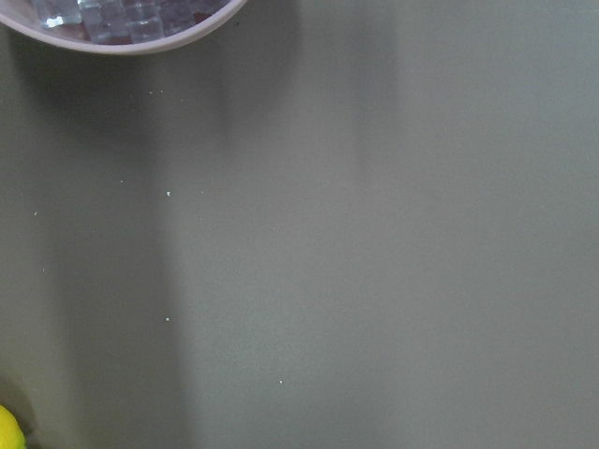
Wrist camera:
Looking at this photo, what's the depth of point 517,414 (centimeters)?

about 36.8 centimeters

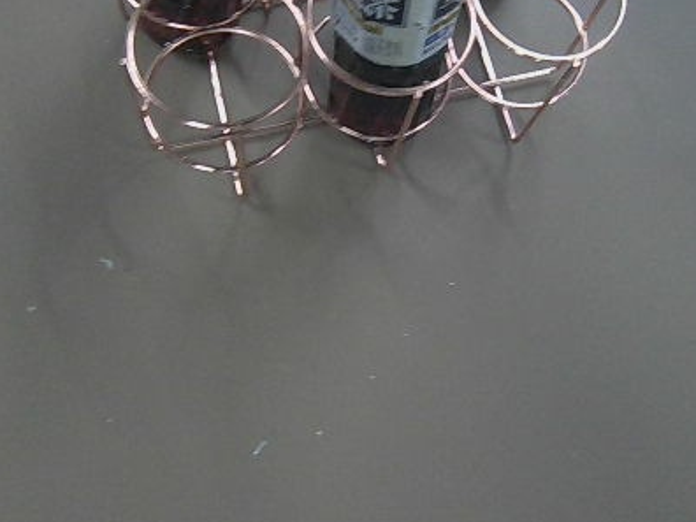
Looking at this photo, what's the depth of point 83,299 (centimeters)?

about 46.9 centimeters

